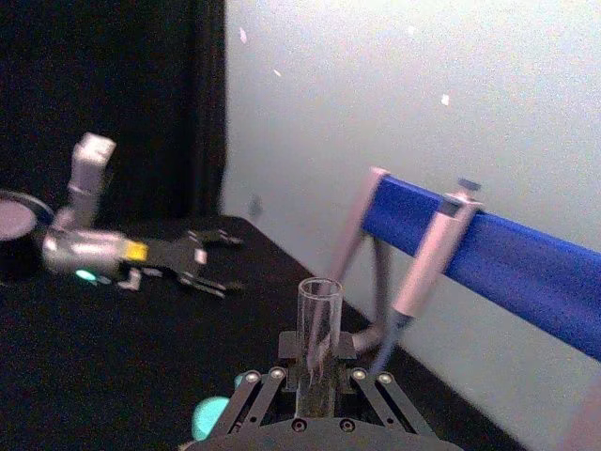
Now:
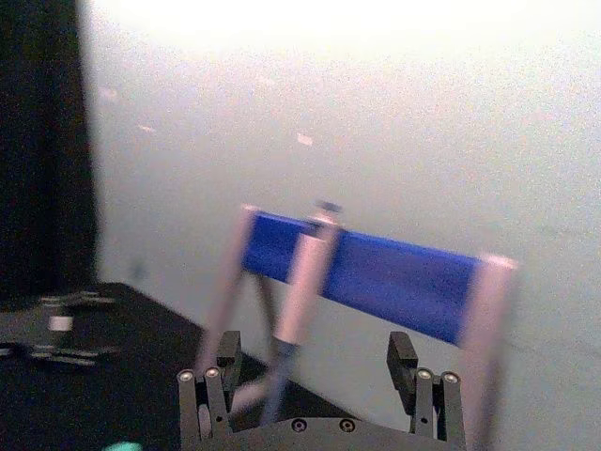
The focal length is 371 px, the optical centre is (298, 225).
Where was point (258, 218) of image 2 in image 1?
[387, 183]
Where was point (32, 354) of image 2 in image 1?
[177, 279]
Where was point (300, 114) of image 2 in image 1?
[446, 70]
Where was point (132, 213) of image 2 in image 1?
[257, 156]
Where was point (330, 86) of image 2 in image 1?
[488, 40]
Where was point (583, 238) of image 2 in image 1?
out of view
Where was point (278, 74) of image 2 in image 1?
[426, 22]
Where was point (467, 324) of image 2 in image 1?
out of view
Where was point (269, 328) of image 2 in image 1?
[380, 289]
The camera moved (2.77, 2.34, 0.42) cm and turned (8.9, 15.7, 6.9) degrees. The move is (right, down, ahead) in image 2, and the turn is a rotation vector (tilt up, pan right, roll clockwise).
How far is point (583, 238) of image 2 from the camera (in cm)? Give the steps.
Match in image 1: out of view, so can't triangulate
Depth ≈ 32.7 cm
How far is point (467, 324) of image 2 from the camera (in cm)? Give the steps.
Match in image 1: out of view, so can't triangulate
Depth ≈ 27.1 cm
